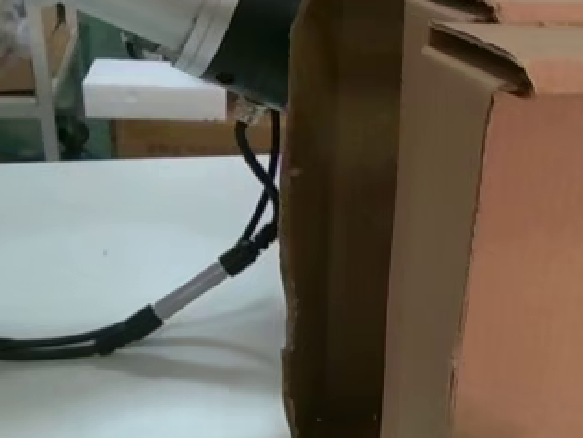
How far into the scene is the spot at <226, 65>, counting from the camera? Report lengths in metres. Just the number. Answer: 0.346
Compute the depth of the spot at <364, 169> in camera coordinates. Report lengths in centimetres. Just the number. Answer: 29.2
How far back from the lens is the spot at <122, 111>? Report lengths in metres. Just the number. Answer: 1.509
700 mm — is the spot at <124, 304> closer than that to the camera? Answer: Yes
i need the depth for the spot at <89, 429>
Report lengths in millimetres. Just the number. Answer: 350
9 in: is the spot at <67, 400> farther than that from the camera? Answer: Yes
